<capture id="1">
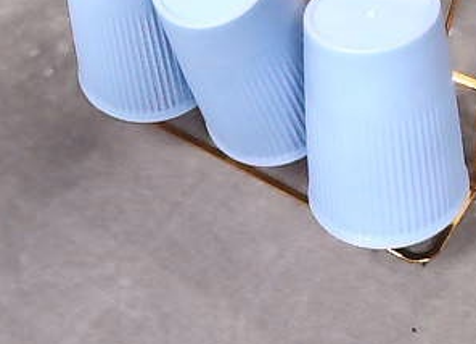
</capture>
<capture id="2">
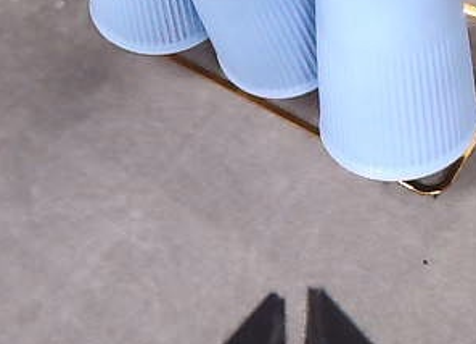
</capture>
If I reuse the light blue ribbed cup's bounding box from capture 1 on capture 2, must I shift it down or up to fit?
Up
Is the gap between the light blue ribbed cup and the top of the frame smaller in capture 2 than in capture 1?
Yes
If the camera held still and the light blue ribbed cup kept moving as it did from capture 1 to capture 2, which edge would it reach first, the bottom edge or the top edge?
The top edge
